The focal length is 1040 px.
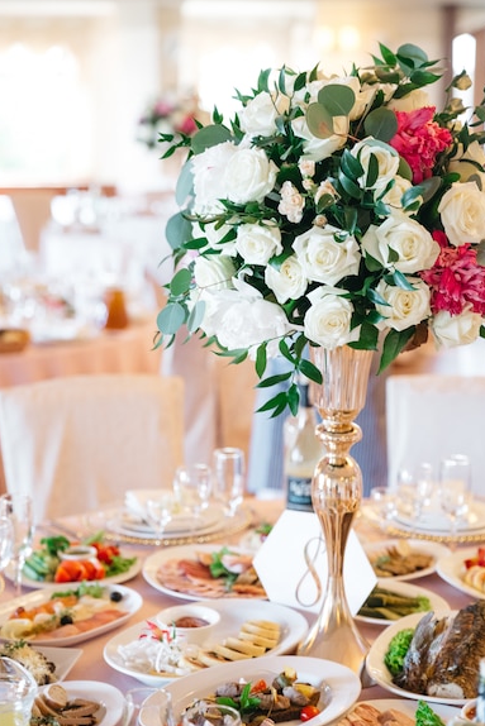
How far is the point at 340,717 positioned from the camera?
1.43 meters

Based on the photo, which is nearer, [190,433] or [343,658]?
[343,658]

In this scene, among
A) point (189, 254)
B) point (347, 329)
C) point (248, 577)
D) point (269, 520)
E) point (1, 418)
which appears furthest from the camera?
point (1, 418)

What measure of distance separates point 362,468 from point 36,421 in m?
1.40

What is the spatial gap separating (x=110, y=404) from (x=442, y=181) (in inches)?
63.3

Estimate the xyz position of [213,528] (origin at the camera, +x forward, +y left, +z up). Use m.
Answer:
(2.30, 0.06, -0.37)

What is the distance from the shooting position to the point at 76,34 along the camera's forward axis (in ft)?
48.3

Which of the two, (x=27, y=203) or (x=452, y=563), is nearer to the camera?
(x=452, y=563)

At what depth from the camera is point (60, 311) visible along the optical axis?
4.70 metres

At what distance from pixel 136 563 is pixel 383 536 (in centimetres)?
55

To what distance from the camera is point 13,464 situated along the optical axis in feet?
9.28

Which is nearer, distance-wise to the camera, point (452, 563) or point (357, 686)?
point (357, 686)

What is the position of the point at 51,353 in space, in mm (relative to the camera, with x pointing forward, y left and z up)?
(4052, 742, 37)

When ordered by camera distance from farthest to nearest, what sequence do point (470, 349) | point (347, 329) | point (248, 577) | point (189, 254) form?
point (470, 349) > point (248, 577) > point (189, 254) > point (347, 329)

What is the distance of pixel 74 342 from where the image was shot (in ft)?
13.9

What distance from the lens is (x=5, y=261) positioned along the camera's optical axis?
28.3 feet

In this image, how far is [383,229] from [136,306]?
3.71 m

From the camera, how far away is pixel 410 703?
58.4 inches

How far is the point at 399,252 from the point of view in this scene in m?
1.36

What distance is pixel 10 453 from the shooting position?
2823mm

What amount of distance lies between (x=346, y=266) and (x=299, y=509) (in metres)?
0.85

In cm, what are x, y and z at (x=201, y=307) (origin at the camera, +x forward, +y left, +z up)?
(155, 6, 8)

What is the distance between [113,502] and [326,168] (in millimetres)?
1346
